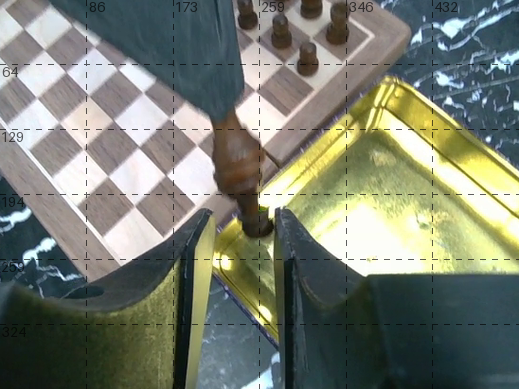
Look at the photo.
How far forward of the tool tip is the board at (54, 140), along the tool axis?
Around 13.0 cm
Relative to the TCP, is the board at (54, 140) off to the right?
No
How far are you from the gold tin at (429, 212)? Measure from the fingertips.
Around 18.0 cm
